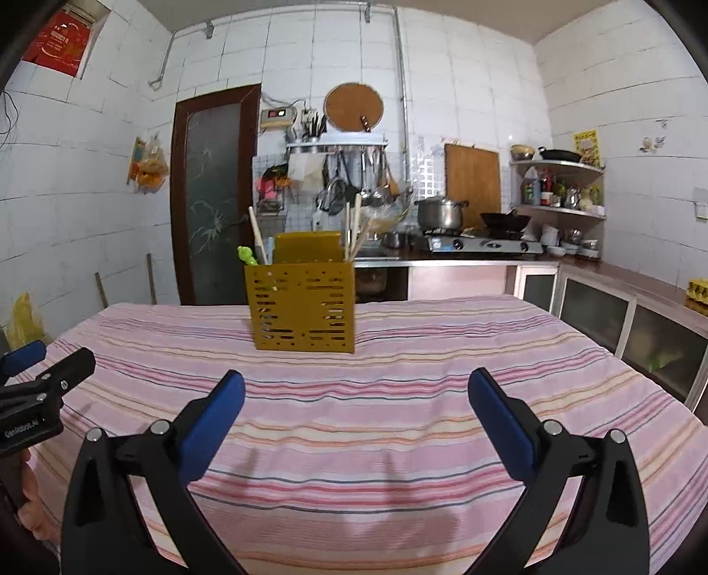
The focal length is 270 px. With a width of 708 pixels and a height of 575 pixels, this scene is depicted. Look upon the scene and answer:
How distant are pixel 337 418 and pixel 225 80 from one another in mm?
2073

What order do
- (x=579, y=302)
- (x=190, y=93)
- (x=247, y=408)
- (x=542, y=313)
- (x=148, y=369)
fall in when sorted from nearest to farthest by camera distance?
(x=247, y=408) → (x=148, y=369) → (x=542, y=313) → (x=579, y=302) → (x=190, y=93)

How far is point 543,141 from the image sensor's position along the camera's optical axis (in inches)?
62.21

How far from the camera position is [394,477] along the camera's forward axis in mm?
174

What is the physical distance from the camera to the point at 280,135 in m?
1.446

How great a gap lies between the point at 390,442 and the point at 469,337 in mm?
245

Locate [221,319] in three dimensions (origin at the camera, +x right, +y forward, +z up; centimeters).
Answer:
(-25.9, 48.5, -5.7)

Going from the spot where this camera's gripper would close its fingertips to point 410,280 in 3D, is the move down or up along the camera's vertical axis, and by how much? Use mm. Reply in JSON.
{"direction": "up", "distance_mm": 81}

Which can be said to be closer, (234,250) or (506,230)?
(506,230)

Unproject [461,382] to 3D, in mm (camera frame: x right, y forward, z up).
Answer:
(124, 287, -107)

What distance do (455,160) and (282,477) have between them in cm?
186.3

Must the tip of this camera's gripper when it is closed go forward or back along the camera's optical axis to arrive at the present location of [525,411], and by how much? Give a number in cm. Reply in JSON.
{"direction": "back", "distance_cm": 5.9}

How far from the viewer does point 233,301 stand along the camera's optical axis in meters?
1.732

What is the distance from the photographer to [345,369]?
33.1 centimetres

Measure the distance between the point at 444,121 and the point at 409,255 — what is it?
1.063 meters

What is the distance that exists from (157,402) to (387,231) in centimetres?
152.5

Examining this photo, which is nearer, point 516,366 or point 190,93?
point 516,366

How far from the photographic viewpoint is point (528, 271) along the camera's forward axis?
3.957 ft

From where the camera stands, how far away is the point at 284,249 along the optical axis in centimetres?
42.3

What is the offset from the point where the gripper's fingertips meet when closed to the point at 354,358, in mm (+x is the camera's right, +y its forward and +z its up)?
(-2, 236, -56)

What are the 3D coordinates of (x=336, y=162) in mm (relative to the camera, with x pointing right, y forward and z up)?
(-111, 1481, 753)

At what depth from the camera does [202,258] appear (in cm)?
163.7

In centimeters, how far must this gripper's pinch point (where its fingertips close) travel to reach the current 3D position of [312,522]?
12.5

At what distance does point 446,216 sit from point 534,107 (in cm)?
155.6

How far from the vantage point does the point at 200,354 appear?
13.91 inches

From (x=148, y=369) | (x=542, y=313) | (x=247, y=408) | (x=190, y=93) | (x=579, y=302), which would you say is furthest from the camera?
(x=190, y=93)

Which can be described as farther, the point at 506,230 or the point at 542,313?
the point at 506,230
